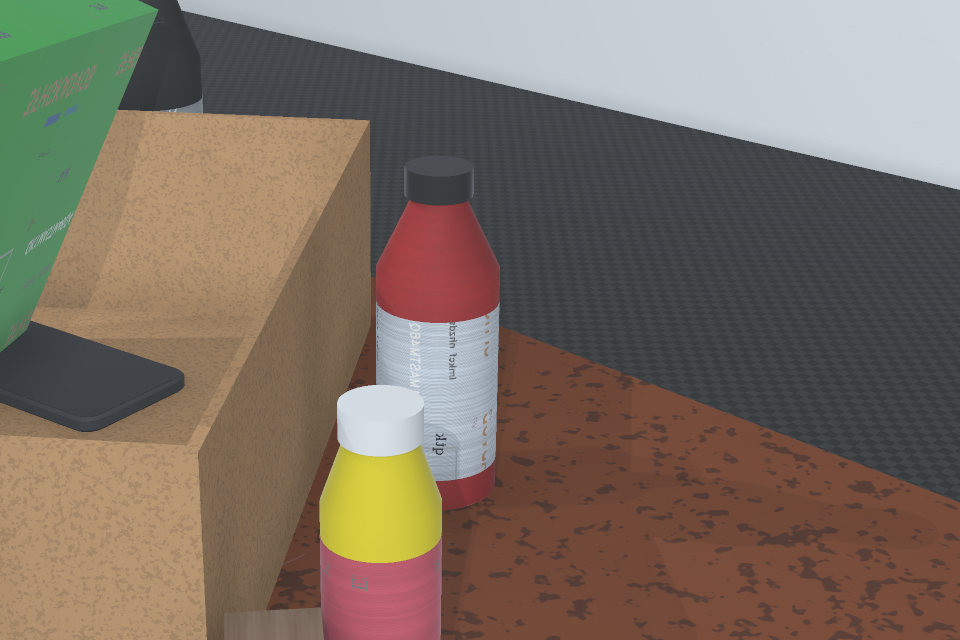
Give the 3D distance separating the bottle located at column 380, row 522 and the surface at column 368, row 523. 0.4 cm
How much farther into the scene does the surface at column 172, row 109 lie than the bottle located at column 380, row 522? 37.8 cm
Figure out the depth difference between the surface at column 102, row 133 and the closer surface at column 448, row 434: 12.6 cm
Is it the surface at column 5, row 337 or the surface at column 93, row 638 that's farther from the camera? The surface at column 5, row 337
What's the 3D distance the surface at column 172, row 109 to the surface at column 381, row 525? 44.4 cm
